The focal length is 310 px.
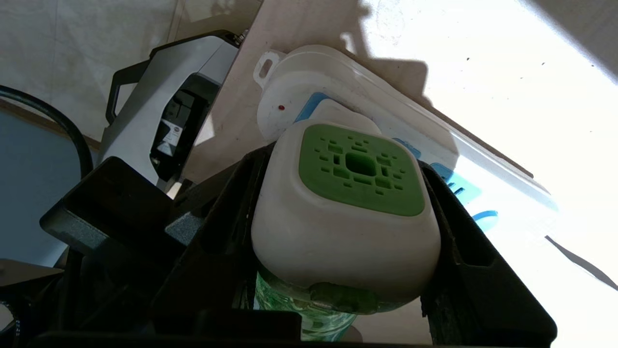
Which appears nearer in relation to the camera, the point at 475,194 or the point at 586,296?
the point at 475,194

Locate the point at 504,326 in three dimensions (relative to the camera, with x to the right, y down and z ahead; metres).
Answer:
(0.039, 0.030, 0.062)

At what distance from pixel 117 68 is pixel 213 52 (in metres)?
0.526

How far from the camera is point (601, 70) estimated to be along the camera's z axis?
6.15 inches

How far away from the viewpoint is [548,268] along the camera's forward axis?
219 millimetres

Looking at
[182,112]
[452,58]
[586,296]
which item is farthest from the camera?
[182,112]

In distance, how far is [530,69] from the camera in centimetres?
15.8

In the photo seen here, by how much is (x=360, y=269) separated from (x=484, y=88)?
0.139 m

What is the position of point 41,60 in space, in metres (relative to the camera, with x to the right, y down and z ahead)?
(-0.864, -0.372, 0.995)

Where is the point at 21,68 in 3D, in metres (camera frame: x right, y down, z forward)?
(-0.949, -0.353, 1.019)

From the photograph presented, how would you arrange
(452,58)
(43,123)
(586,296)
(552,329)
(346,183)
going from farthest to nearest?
(43,123) → (586,296) → (452,58) → (346,183) → (552,329)

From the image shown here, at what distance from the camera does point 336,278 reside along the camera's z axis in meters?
0.077

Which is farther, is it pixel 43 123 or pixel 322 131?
pixel 43 123

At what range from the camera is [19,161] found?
102.2 centimetres

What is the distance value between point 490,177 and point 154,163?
0.867 m

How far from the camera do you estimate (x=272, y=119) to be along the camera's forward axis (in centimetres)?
15.8

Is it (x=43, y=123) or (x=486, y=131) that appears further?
(x=43, y=123)

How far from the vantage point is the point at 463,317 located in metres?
0.069

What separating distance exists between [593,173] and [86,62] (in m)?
1.240

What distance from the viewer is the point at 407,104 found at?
0.162 meters

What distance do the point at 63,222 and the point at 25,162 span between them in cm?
120.7

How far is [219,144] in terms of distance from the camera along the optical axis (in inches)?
7.62
